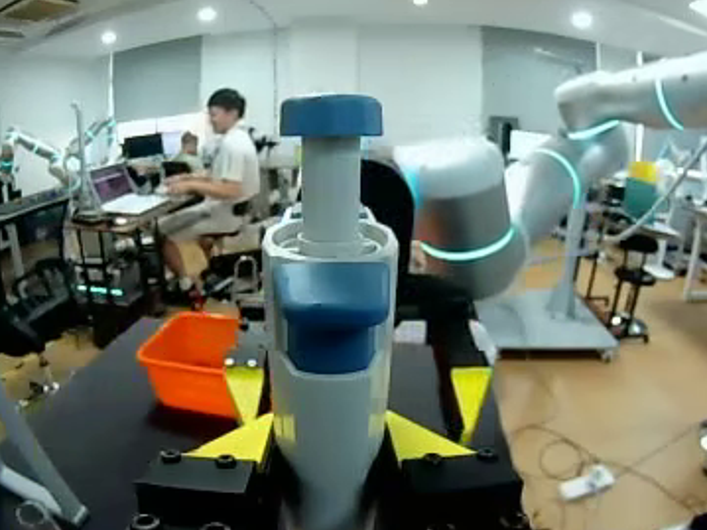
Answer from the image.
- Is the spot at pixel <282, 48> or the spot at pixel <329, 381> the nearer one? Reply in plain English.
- The spot at pixel <329, 381> is nearer the lens.
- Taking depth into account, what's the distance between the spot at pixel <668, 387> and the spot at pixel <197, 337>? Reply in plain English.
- Looks like 2.30 metres.
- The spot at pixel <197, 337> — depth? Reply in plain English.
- 0.65 metres from the camera.
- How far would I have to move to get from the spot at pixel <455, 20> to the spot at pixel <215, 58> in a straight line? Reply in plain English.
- Approximately 3.21 metres.
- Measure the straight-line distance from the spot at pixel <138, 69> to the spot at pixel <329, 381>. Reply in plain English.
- Around 6.63 metres, point to point.
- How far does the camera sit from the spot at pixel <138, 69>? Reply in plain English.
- I'd say 5.13 metres.
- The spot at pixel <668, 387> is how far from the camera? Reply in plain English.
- 1.71 metres or so.
